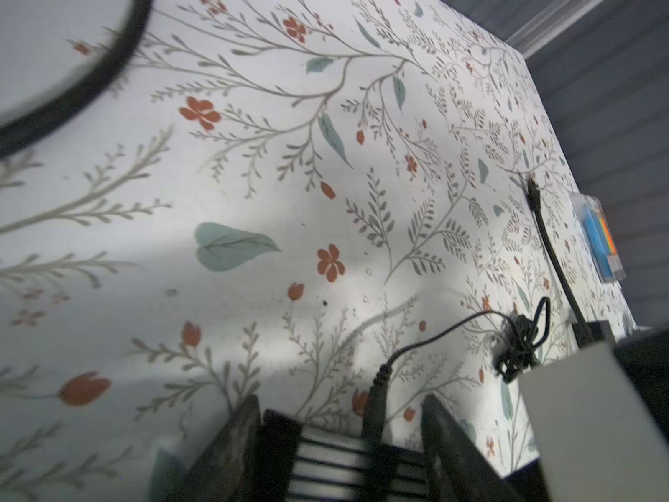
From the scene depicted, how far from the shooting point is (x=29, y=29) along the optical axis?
0.09 metres

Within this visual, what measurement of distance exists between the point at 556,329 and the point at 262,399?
0.30m

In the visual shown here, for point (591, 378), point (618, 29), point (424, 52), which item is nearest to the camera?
point (591, 378)

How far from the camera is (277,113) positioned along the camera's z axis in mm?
141

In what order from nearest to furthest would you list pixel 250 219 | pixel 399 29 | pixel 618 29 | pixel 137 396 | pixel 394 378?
1. pixel 137 396
2. pixel 250 219
3. pixel 394 378
4. pixel 399 29
5. pixel 618 29

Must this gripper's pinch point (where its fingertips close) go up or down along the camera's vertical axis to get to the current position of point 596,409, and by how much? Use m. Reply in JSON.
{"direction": "up", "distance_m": 0.024}

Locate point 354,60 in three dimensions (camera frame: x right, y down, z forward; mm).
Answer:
(14, -123, 194)

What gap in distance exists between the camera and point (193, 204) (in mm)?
106

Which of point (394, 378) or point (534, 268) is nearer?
point (394, 378)

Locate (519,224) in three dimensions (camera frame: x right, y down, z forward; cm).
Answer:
(19.7, -2.7, 29.4)

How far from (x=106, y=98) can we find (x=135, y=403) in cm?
9.4

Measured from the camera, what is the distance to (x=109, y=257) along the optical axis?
8.8 cm

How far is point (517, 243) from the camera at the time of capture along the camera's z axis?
10.90 inches

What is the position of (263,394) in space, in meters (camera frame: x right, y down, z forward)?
(-0.026, 0.048, 0.103)

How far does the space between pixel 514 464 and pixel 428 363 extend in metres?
0.10

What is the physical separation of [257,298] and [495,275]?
0.20 metres

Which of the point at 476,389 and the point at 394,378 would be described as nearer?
the point at 394,378

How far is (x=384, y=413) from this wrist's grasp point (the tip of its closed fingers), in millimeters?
31

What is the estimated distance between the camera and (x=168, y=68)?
11.5 cm

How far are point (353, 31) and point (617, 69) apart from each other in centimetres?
56.7

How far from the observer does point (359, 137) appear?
6.89 inches

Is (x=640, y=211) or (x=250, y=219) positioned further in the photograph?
(x=640, y=211)

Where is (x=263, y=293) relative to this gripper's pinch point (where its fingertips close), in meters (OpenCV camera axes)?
(-0.030, -0.035, 0.019)

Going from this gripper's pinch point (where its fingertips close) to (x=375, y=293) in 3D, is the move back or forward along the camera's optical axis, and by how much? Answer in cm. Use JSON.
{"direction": "forward", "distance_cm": 5.4}

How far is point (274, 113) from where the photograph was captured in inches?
5.53

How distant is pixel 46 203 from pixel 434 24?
0.36 metres

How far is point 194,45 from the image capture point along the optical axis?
0.407ft
